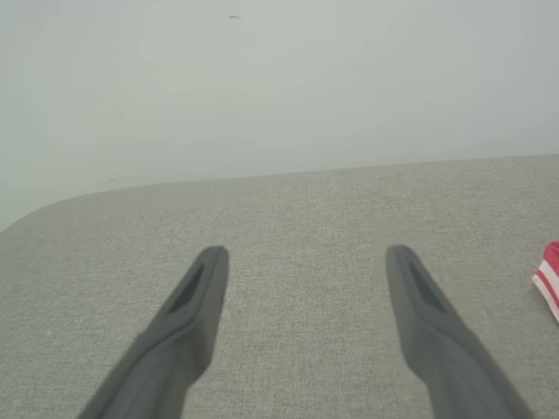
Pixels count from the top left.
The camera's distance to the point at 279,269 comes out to 30.4 cm.
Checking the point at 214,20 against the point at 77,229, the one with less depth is the point at 77,229.
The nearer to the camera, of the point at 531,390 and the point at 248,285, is the point at 531,390.
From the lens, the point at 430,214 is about 33.5 cm away.
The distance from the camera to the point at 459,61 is 56.9 cm.
